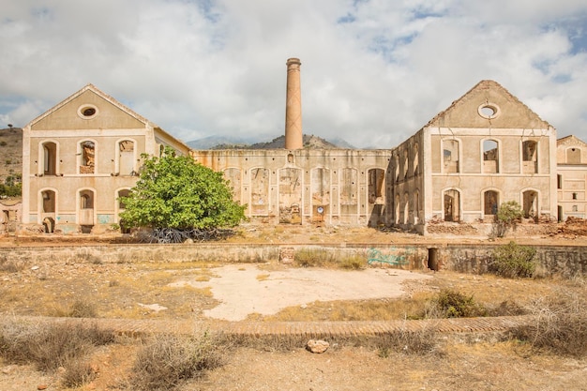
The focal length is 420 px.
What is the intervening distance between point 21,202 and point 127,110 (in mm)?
11828

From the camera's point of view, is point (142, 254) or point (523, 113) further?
point (523, 113)

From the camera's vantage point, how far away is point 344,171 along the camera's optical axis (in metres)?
31.0

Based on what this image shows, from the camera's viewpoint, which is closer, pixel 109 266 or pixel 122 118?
pixel 109 266

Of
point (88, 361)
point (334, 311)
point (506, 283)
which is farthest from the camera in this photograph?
point (506, 283)

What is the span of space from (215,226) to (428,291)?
12.6 meters

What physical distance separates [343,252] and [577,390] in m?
11.2

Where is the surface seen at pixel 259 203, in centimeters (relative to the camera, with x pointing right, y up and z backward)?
(-248, -61, -3062)

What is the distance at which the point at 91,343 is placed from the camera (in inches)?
244

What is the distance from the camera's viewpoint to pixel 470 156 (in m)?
24.6

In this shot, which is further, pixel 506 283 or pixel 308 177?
pixel 308 177

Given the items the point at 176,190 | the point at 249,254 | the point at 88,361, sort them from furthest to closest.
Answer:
the point at 176,190 > the point at 249,254 > the point at 88,361

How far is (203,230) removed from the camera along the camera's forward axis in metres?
22.0

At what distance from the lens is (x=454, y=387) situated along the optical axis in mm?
5164

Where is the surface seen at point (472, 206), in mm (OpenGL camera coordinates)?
(10259, -646, -24297)

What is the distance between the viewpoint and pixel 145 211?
19750 millimetres

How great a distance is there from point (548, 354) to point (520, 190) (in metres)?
20.8

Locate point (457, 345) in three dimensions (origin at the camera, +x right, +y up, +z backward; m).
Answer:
(2.50, -2.29, -6.46)

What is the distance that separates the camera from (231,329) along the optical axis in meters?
6.56

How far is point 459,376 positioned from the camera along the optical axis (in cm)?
549

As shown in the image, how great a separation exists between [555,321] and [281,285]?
782 cm

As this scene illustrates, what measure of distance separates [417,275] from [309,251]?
4013mm

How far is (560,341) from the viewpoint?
20.2 feet
